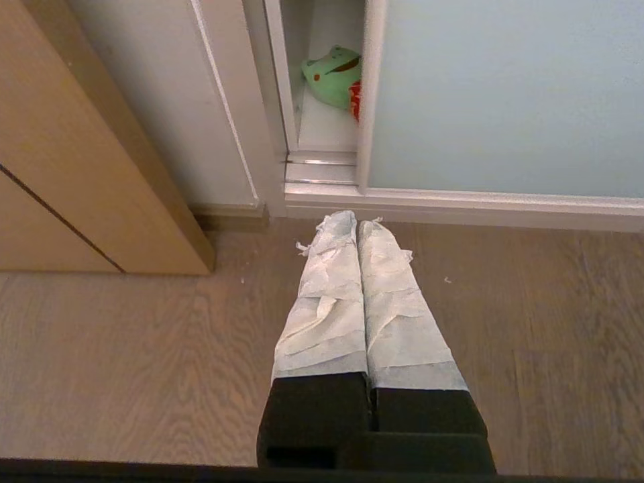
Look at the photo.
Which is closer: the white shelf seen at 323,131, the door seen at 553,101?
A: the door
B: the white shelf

A

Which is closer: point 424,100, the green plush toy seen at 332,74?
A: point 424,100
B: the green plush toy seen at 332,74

A

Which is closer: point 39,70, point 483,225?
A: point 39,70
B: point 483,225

A

